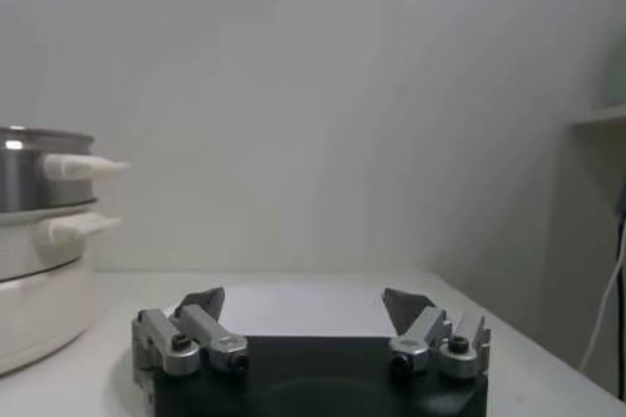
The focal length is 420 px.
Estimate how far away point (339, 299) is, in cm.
60.8
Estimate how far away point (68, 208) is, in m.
0.41
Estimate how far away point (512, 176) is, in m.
0.77
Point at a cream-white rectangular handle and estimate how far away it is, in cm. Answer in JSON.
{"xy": [64, 230], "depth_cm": 37.7}
